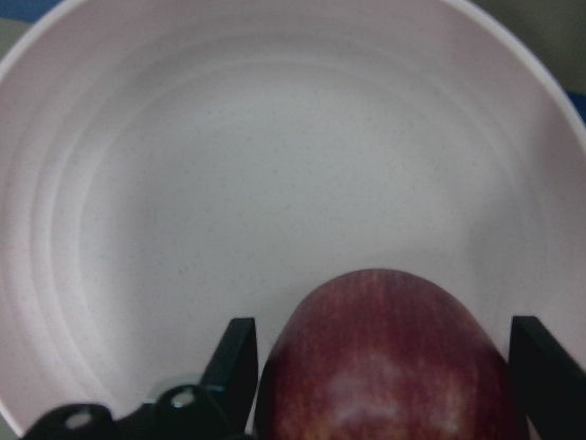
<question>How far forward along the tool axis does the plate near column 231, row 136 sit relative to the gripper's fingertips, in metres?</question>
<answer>Approximately 0.007 m</answer>
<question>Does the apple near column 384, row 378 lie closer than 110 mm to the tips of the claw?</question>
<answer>Yes</answer>
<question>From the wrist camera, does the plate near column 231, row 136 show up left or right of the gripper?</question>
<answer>Left</answer>
